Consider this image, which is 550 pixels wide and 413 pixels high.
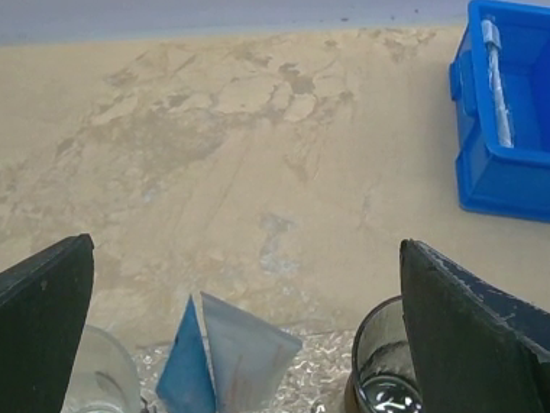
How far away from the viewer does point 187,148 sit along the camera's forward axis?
1.700 ft

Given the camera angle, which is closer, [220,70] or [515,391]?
[515,391]

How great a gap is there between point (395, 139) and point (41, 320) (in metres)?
0.46

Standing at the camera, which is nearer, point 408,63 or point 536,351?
point 536,351

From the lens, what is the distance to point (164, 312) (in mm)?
431

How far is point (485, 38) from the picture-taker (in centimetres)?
51.5

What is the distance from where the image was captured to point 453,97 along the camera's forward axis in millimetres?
566

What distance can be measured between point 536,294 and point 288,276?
19.9 cm

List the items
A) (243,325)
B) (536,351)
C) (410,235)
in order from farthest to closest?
(410,235) > (243,325) > (536,351)

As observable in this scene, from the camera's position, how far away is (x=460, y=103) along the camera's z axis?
0.54 metres

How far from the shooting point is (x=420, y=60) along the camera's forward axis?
1.982ft

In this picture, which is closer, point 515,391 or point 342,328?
point 515,391

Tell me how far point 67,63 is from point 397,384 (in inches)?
17.40

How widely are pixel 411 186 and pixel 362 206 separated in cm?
5.3

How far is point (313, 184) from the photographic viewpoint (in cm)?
50.4

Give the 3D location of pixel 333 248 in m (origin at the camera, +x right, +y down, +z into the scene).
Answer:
(0.048, 0.034, 0.469)

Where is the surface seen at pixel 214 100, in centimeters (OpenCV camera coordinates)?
(-5.9, -10.5, 55.3)

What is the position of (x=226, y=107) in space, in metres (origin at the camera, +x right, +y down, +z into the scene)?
(-0.047, -0.097, 0.548)

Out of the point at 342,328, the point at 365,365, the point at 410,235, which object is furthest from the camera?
the point at 410,235

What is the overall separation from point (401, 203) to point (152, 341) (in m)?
0.24

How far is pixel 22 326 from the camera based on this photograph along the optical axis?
0.352 feet

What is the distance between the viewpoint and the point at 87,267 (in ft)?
0.48
